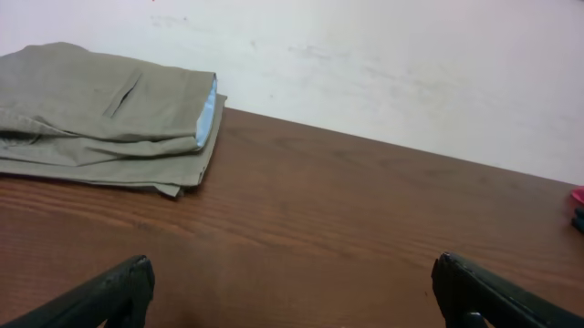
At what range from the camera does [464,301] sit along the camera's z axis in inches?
3.15

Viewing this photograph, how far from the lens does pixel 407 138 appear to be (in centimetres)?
65.2

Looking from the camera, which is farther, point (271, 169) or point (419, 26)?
point (419, 26)

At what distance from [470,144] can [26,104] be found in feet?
2.60

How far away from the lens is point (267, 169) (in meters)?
0.45

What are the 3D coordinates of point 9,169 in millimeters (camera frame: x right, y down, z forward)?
(-302, 5, 311)

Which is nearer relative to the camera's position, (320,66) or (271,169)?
(271,169)

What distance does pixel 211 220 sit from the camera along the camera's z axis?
1.094 ft

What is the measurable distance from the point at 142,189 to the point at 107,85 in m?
0.22

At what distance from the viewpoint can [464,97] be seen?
1.991ft

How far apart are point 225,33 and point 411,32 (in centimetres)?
33.3

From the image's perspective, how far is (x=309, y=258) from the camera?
324mm

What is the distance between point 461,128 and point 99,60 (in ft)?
2.31

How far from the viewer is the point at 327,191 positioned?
0.44 m

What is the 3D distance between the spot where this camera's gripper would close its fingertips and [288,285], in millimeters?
211

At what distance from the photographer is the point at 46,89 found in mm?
399

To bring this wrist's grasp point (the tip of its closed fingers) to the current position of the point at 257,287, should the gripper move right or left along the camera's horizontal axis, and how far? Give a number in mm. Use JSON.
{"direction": "left", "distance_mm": 34}

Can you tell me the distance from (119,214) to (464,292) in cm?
32.2

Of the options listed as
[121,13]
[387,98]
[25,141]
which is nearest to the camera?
[25,141]

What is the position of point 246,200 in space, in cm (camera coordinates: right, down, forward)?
(-6.1, 4.6, 37.5)

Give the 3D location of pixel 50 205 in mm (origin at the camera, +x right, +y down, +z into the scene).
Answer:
(-244, 41, 293)

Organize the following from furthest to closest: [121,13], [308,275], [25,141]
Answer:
[121,13] → [25,141] → [308,275]

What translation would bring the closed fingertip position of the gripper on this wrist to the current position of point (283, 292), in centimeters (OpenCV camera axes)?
(-1.0, 8.8, 18.6)

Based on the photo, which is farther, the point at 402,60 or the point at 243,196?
the point at 402,60

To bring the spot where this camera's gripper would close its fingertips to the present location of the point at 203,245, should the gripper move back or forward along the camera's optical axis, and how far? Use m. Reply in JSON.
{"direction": "forward", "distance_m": 0.206}

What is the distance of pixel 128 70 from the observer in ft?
1.52

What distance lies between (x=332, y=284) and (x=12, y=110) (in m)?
0.43
